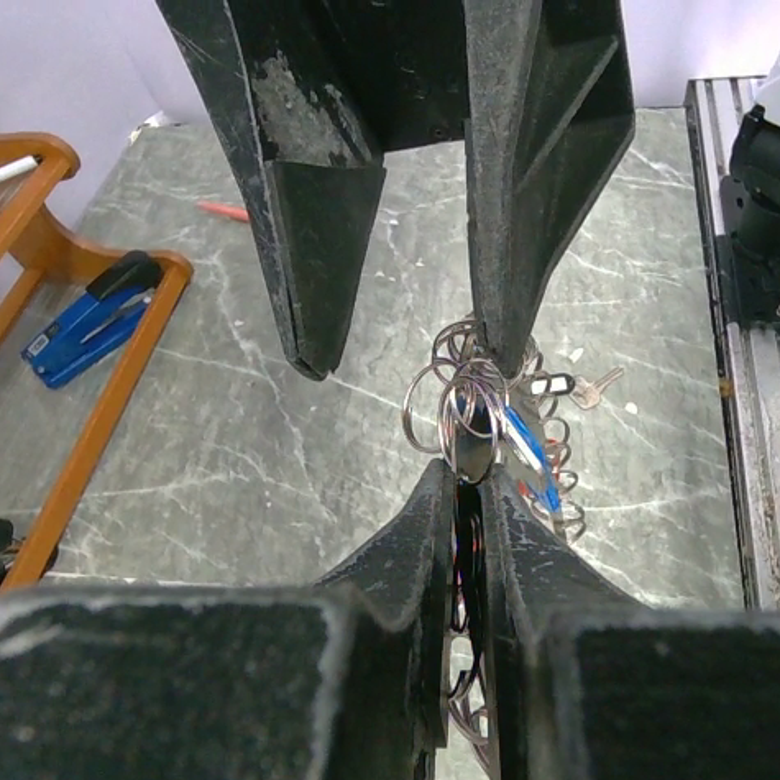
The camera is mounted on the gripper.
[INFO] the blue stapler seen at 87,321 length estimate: 150 millimeters
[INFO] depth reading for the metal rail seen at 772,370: 539 millimeters
